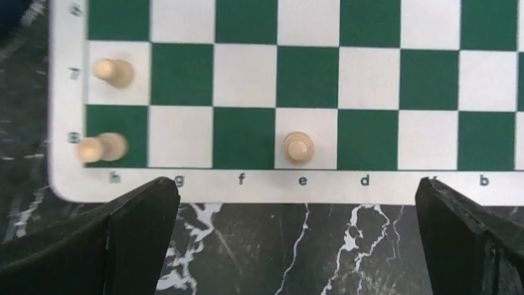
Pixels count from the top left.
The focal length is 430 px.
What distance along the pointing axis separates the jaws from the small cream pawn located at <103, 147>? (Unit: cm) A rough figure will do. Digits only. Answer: 6
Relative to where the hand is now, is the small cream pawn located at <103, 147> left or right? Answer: left
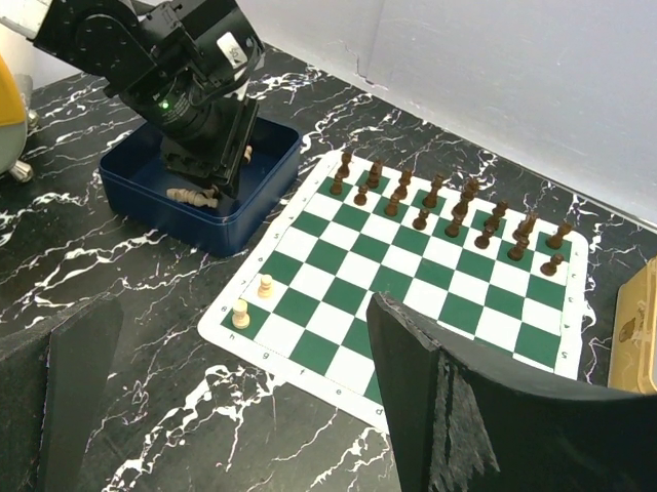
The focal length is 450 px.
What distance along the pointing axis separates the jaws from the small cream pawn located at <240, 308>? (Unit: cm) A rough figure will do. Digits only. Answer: 14
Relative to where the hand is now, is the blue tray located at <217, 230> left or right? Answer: left
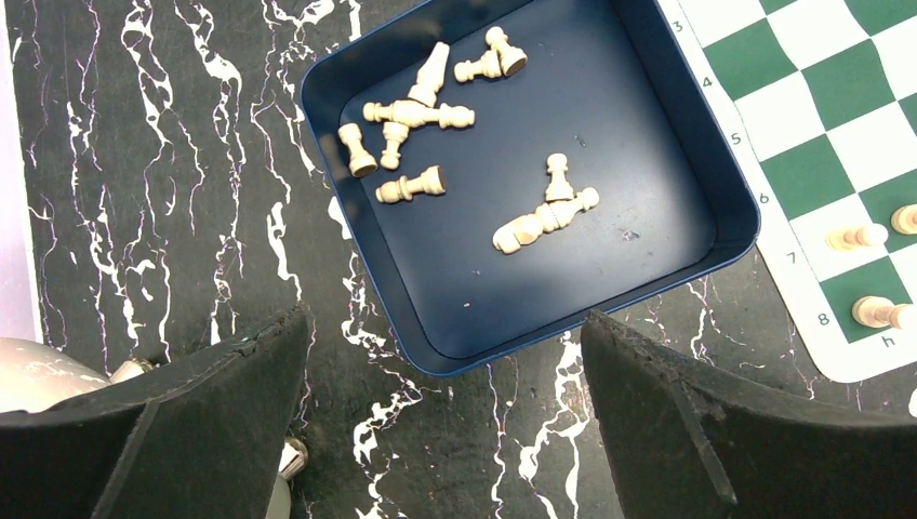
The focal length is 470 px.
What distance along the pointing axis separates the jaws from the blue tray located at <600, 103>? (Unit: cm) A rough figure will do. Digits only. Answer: 17
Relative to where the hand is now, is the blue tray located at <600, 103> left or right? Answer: right
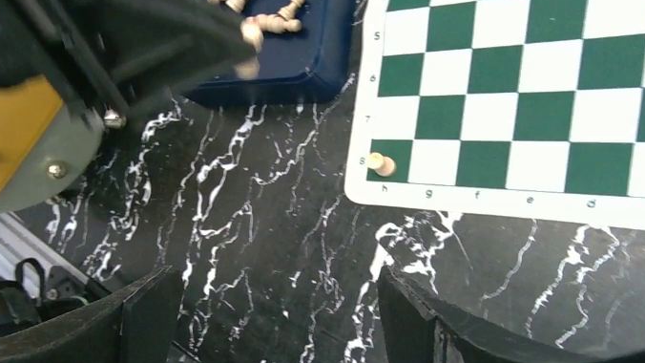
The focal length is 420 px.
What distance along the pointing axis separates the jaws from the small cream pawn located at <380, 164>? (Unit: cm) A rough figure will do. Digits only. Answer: 16
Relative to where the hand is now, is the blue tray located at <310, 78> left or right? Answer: right
